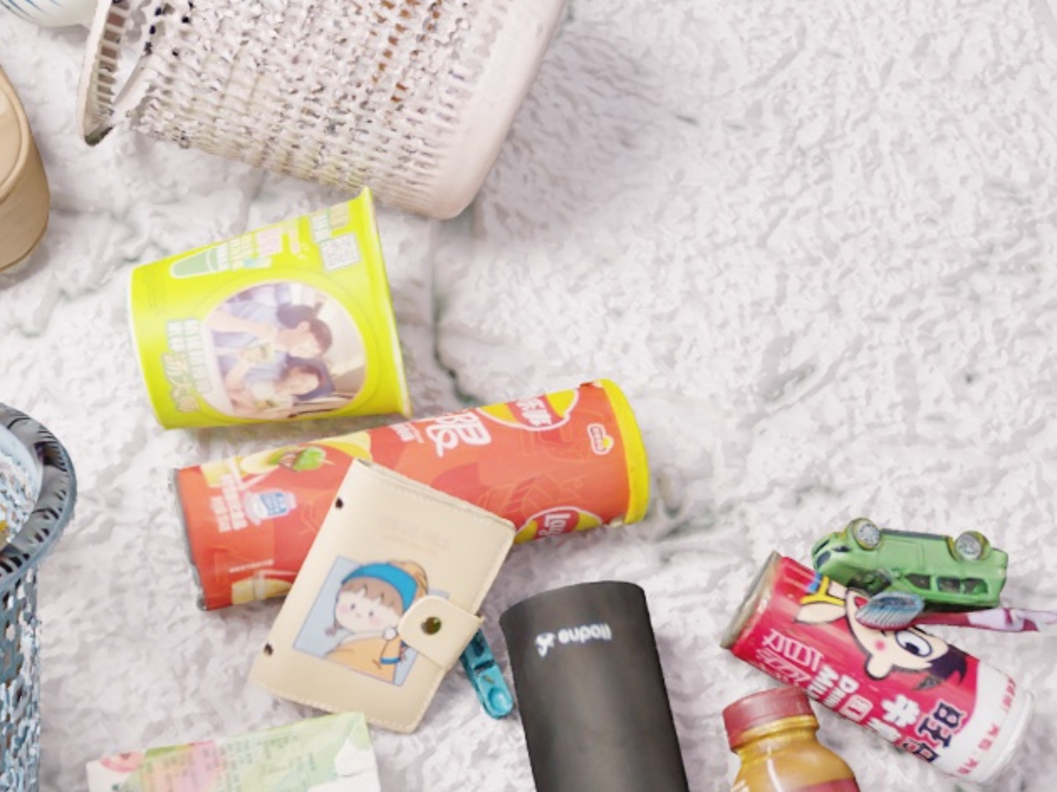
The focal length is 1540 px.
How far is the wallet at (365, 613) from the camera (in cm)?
68.9
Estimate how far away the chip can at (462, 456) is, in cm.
72.3
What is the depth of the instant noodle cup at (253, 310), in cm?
73.9
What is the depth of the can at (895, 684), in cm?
70.9
